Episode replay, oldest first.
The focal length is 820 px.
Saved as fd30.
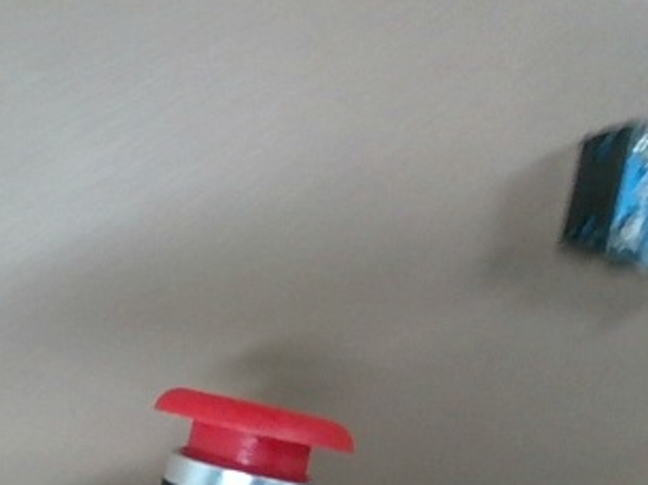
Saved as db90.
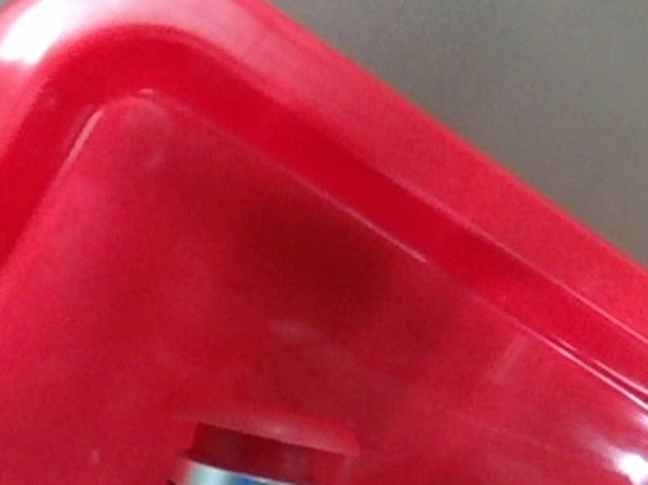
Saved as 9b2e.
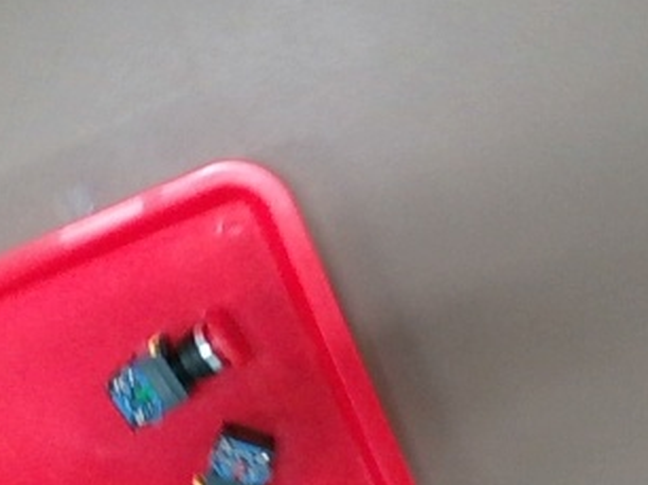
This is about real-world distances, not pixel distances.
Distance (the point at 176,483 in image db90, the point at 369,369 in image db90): 7.2 centimetres
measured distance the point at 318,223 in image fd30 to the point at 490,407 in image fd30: 7.3 centimetres
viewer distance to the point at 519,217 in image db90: 17.9 centimetres
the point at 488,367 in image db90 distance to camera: 21.5 centimetres
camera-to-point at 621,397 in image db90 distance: 22.6 centimetres
